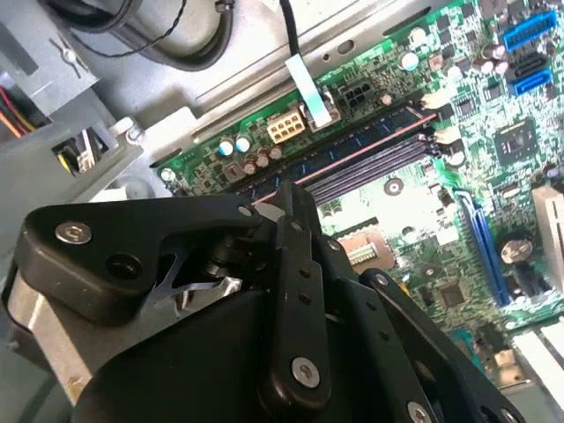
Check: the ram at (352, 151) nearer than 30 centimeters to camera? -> yes
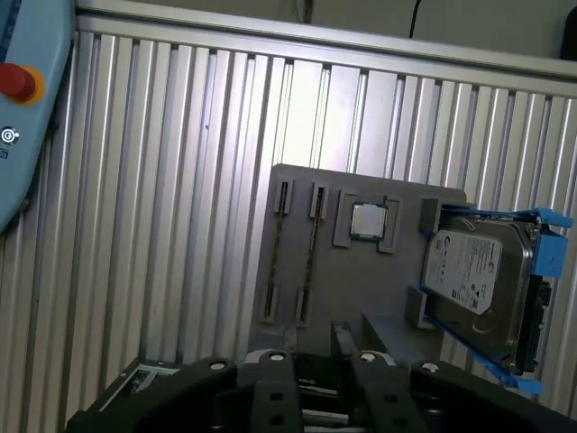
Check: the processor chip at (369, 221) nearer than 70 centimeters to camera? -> yes
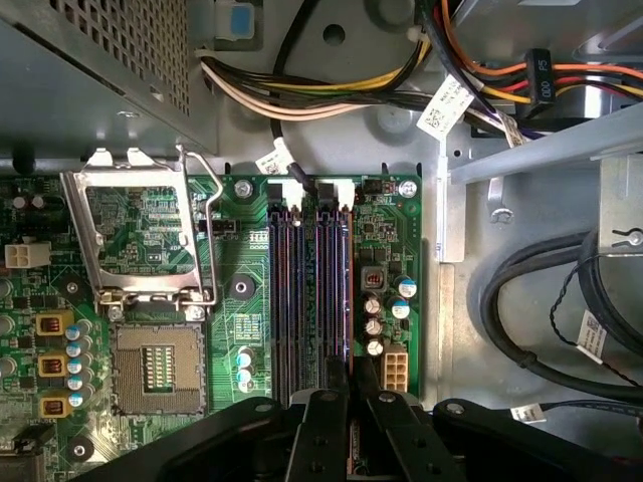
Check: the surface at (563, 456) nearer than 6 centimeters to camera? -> no
